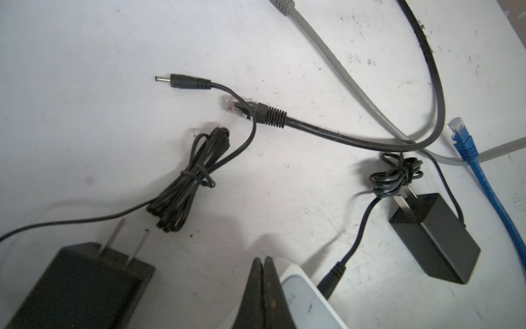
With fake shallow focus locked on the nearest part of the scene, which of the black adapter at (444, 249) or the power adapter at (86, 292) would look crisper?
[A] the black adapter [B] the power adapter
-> [B]
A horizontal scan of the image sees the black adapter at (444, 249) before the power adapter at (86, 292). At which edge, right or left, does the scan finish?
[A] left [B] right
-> [A]
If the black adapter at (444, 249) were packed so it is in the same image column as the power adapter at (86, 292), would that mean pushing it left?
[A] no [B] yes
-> [B]
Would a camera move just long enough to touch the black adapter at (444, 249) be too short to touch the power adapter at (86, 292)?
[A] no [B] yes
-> [A]
